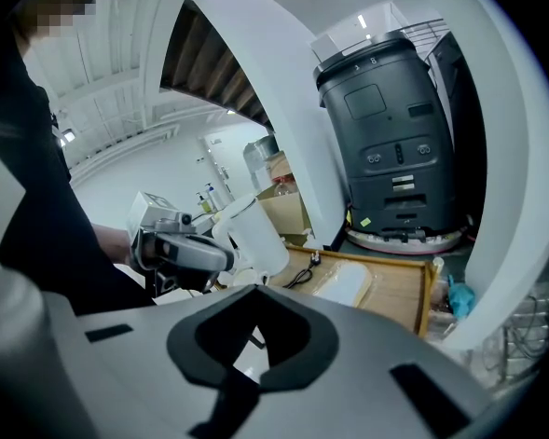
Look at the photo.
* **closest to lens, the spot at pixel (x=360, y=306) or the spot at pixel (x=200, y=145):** spot at pixel (x=360, y=306)
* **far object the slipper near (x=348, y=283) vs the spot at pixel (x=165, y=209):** slipper near (x=348, y=283)
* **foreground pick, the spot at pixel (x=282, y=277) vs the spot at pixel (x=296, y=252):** spot at pixel (x=282, y=277)
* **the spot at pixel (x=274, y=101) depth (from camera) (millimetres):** 568
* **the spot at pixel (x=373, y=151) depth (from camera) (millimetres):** 541
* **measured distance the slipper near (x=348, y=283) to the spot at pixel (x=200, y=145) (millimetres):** 3647
